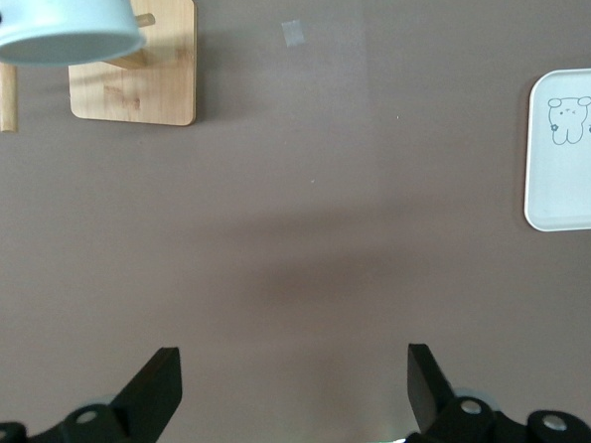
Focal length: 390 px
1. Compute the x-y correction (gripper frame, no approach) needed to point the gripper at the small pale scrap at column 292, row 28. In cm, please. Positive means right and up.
[-2.7, 26.4]
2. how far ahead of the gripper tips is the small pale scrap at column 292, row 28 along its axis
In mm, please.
351
